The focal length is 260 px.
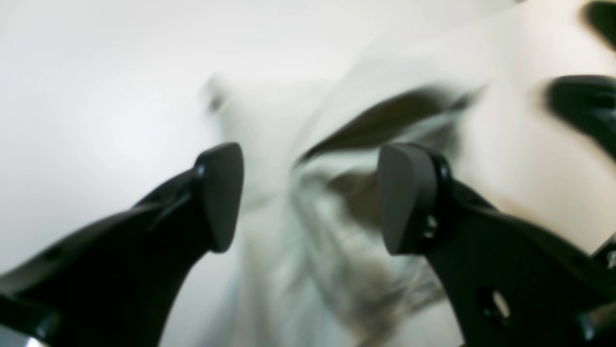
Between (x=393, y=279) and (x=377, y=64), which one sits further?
(x=377, y=64)

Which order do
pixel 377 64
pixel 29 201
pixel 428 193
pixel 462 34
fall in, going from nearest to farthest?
pixel 428 193 → pixel 29 201 → pixel 377 64 → pixel 462 34

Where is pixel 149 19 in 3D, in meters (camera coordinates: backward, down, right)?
(-0.204, -0.124, -0.129)

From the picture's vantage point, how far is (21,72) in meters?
0.16

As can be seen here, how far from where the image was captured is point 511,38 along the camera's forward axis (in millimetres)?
440

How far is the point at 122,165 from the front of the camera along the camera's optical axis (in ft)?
0.56

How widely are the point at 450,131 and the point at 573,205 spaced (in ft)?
0.76

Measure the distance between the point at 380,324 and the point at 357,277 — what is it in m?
0.04

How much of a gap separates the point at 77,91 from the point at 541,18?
753 mm

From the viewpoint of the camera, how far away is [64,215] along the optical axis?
0.503ft

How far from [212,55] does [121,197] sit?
0.13 meters

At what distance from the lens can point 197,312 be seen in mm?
163

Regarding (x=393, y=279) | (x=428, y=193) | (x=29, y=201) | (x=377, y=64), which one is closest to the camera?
(x=428, y=193)

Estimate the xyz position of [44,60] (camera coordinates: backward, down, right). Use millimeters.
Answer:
(-169, -76, -178)

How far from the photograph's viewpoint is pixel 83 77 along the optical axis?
17.6 centimetres

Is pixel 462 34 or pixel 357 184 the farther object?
pixel 462 34

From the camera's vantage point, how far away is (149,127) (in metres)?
0.18

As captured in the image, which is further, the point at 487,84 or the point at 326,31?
the point at 487,84

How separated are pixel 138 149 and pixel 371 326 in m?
0.21

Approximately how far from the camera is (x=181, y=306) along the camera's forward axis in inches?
6.35

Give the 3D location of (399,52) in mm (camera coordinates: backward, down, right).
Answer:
(-311, -147, 103)

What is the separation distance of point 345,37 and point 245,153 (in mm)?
176

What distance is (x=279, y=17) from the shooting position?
0.832 ft
